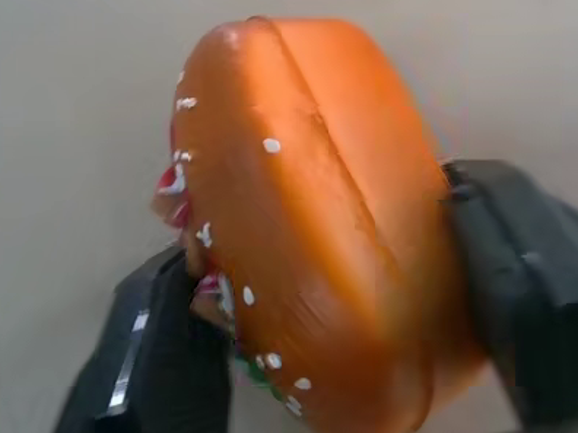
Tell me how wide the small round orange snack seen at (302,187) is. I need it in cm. 3.9cm
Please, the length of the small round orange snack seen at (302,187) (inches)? My estimate is 2.5in.
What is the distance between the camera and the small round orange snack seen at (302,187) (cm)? It's about 7.5cm away.
